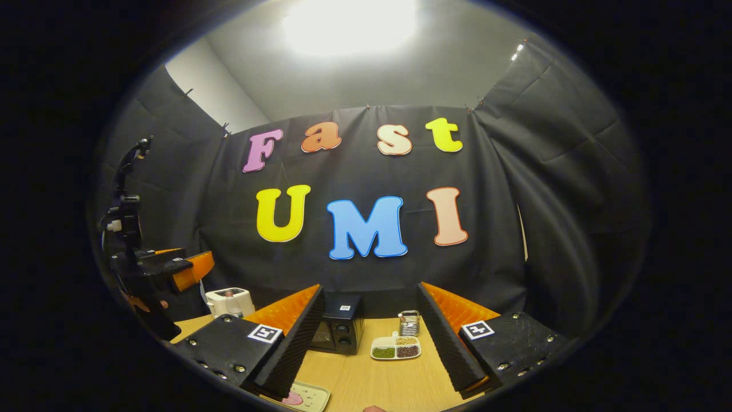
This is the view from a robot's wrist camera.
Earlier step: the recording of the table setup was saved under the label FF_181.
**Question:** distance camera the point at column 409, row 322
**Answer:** 54.4 centimetres

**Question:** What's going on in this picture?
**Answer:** A fisheye view shows a black and orange gripper over a wooden table holding a white appliance, a black oven-like box and a divided tray, with bright letters on dark fabric behind.

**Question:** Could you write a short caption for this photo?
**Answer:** A robot gripper reaches over a wooden table in front of a black curtain with colorful letters.

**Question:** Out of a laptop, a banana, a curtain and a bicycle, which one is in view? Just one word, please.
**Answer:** Curtain

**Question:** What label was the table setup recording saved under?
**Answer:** FF_181

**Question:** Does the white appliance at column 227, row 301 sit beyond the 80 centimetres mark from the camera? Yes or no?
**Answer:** no

